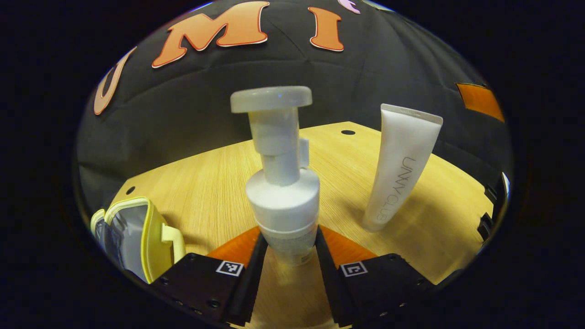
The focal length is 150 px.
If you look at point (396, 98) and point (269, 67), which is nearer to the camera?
point (269, 67)

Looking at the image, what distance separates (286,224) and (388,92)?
38.27 inches

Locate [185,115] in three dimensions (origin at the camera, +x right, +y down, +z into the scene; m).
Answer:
(-0.352, -0.192, 0.361)

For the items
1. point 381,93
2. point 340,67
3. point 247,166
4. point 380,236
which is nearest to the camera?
point 380,236

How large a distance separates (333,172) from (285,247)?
0.247 meters

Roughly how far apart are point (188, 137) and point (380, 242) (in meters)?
0.613

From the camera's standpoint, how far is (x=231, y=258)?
0.251 feet

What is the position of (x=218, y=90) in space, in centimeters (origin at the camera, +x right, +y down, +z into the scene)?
(-23.6, -27.7, 36.5)

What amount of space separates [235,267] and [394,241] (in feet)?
0.718

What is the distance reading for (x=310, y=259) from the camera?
151 millimetres

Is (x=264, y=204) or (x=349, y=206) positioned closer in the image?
(x=264, y=204)

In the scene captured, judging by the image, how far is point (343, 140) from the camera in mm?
480

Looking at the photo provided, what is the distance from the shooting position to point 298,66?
415mm

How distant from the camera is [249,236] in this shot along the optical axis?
0.116 metres

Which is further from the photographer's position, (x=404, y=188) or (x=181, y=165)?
(x=181, y=165)

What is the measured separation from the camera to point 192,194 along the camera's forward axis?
290 mm

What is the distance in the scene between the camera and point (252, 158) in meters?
0.419

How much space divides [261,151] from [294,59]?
530 millimetres

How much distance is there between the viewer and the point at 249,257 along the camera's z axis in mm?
82

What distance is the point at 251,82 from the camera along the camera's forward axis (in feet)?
1.305

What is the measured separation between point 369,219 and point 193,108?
55.7 centimetres

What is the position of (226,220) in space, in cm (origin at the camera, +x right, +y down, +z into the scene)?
(-11.7, 10.8, 22.4)

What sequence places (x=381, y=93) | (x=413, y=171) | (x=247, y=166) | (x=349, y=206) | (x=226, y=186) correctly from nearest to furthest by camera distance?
1. (x=413, y=171)
2. (x=349, y=206)
3. (x=226, y=186)
4. (x=247, y=166)
5. (x=381, y=93)
